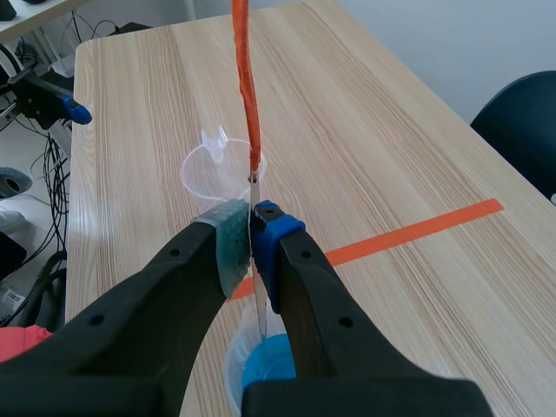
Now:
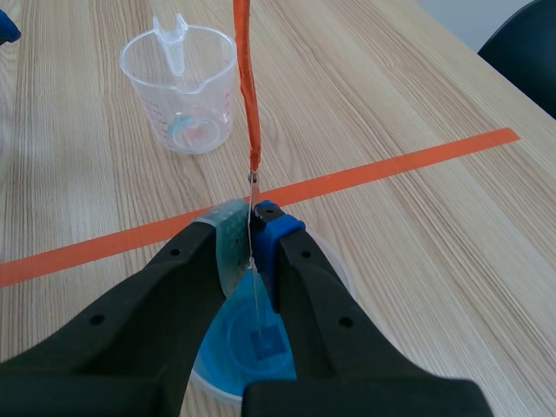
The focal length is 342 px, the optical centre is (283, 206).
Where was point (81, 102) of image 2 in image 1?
[144, 188]
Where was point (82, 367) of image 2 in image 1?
on the gripper
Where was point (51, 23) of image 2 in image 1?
[118, 118]
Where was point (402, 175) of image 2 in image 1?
[400, 246]
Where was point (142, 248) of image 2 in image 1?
hidden
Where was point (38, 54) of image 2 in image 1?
[110, 146]
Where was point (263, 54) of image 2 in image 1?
[286, 137]
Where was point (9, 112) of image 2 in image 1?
[92, 199]
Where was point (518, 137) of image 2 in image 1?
[502, 207]
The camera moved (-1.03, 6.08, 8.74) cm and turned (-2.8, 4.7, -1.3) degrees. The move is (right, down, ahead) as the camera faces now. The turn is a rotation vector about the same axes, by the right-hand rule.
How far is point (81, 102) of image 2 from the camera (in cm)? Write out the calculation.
Match in image 1: (144, 188)
Lens distortion: small
Without the rotation = (144, 188) rotated by (2.8, -4.7, 1.3) degrees = (110, 167)
Disparity in y = 167 − 102 = 65 px
Pixels from centre = 167 − 206 = -39 px
Depth = (focal length × move down − pixels from centre × move ahead) / disparity = (342 × 6.08 − (-39) × 8.74) / 65 = (2079.36 − (-340.86)) / 65 = 2420.22 / 65 = 37.2 cm
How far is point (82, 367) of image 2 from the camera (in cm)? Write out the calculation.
Match in image 1: it moves with the camera, so can't triangulate
Depth by eye ≈ 5.4 cm
